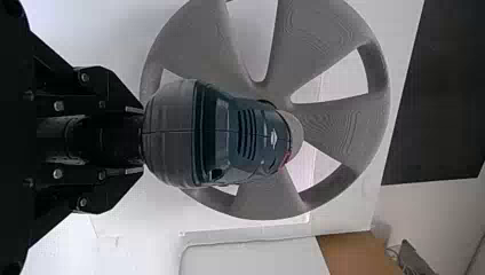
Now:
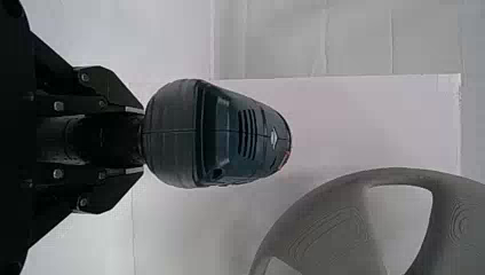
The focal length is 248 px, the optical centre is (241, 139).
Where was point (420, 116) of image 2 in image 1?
out of view
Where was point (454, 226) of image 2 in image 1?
[288, 20]
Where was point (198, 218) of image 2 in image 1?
[101, 54]
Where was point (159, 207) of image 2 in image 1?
[60, 45]
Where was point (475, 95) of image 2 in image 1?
out of view
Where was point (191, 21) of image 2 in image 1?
out of view
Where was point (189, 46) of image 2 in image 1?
out of view
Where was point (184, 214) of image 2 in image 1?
[87, 51]
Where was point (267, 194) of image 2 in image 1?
[162, 27]
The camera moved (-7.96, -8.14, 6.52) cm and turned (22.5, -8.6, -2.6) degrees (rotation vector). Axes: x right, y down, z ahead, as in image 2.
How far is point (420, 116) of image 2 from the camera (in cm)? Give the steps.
In image 1: out of view, so can't triangulate
Depth: about 29.0 cm
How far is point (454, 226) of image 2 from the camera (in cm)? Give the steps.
In image 1: (288, 20)
Lens distortion: small
Corrected for the turn = (288, 20) rotated by (-22.5, 8.6, 2.6) degrees = (325, 126)
Parallax in x = 325 - 454 = -129 px
Pixels from centre = 325 - 241 = 84 px
Depth = (focal length * move right - pixels from centre * move ahead) / parallax = (248 * (-7.96) - 84 * 6.52) / (-129) = (-1974.08 - 547.68) / (-129) = -2521.76 / (-129) = 19.5 cm
